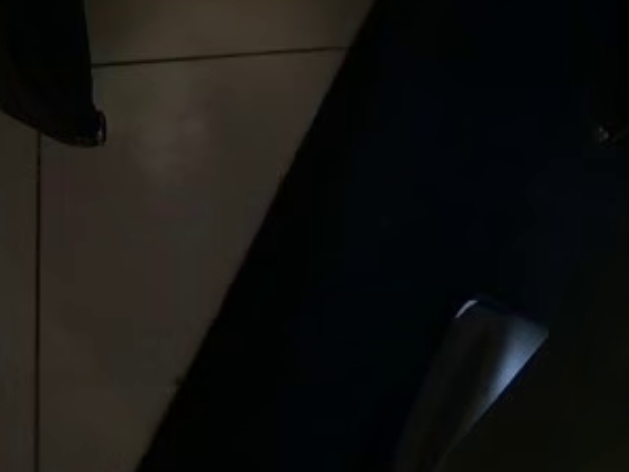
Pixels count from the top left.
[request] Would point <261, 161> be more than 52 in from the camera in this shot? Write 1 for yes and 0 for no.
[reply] 0
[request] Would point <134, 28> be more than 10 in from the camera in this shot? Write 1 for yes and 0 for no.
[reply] 1
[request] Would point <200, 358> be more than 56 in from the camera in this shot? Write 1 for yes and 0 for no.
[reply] 0
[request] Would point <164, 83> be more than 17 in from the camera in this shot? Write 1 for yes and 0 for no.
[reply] 1
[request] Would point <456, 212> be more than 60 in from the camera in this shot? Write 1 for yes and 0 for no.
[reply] 0
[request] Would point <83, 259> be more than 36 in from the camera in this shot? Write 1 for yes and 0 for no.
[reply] 0
